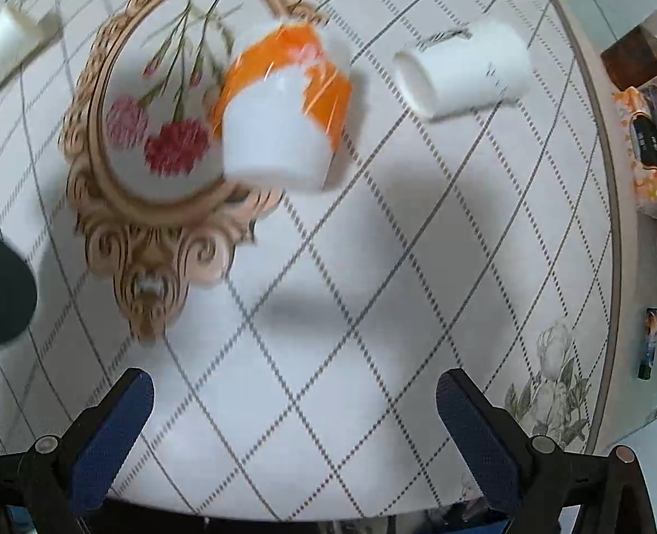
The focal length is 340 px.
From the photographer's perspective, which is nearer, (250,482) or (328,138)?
(328,138)

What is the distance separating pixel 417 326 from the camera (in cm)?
22.5

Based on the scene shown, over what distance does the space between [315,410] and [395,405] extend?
5.6cm

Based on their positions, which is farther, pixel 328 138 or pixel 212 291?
pixel 212 291

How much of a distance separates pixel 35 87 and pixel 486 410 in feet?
1.299

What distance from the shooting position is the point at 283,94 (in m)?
0.151

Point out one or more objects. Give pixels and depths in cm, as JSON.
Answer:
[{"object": "counter", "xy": [352, 340], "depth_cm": 22.0}, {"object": "paper cup", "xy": [462, 66], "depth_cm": 17.9}, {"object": "taped cup", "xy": [283, 114], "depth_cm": 15.4}]

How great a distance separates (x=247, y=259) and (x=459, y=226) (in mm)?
149

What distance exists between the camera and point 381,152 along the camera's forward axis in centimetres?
22.7

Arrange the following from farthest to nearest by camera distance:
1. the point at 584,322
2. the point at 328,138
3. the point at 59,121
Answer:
the point at 584,322, the point at 59,121, the point at 328,138

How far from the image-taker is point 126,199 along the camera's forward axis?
20.6 cm

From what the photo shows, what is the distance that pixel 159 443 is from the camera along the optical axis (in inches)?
7.91

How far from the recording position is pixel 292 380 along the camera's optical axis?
0.703ft

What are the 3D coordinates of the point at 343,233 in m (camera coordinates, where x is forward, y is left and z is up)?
(0.221, -0.010, 0.022)

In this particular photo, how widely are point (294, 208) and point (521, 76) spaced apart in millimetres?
192

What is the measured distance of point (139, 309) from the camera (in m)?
0.204

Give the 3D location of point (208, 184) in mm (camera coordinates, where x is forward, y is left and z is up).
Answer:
(213, 79, 56)

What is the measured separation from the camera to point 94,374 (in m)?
0.197
